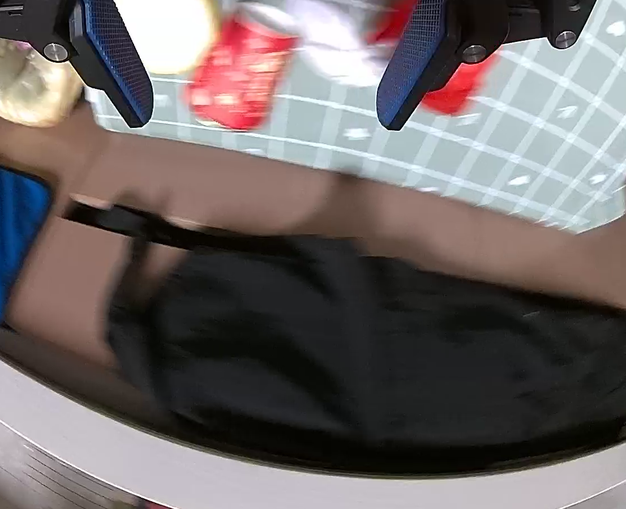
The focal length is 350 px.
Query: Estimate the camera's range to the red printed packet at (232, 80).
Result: 20.9 cm
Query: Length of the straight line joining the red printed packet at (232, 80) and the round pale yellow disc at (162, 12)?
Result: 8.9 cm
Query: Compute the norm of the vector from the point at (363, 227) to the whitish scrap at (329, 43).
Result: 17.2 cm
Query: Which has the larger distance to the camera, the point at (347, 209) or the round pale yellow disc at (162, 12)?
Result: The point at (347, 209)
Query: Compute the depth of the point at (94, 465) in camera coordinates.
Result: 18.1 cm
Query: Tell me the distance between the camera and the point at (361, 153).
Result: 32.7 cm
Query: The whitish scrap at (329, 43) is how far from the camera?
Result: 22.4 cm
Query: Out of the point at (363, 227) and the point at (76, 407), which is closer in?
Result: The point at (76, 407)
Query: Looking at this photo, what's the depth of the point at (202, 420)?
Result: 22.5 cm
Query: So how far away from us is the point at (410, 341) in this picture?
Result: 26.8 cm
